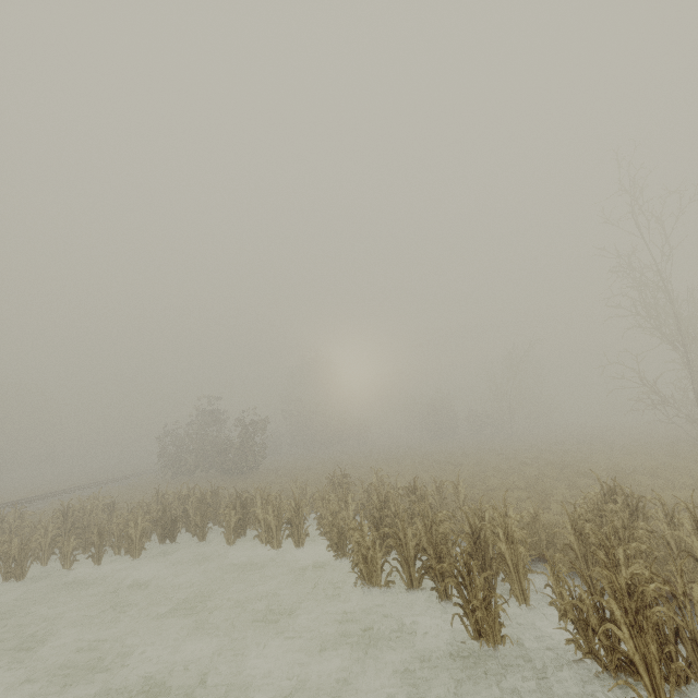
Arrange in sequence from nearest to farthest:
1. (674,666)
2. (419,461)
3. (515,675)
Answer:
1. (674,666)
2. (515,675)
3. (419,461)

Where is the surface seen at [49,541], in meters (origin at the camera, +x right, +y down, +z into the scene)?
(-10.49, 6.75, 12.23)

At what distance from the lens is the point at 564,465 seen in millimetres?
17906

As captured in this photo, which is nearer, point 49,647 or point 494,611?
point 494,611

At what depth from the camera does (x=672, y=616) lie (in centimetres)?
457

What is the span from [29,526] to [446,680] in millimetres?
15459

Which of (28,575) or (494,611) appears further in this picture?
(28,575)

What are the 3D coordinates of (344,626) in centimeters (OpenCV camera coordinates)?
(-10, 592, 745)

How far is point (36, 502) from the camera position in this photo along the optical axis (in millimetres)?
23969

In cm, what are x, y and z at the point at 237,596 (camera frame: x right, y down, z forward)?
(-296, 654, 923)

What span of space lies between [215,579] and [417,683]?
23.0 ft

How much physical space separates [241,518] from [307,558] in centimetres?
335

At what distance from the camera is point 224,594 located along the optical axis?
30.7ft

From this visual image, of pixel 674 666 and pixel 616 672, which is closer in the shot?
pixel 674 666

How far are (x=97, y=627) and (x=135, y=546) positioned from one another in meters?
3.86

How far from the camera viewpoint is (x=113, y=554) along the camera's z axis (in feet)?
42.8

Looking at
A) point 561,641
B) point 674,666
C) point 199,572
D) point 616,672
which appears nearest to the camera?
point 674,666

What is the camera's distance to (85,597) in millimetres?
9891

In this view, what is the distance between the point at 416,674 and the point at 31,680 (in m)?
7.34
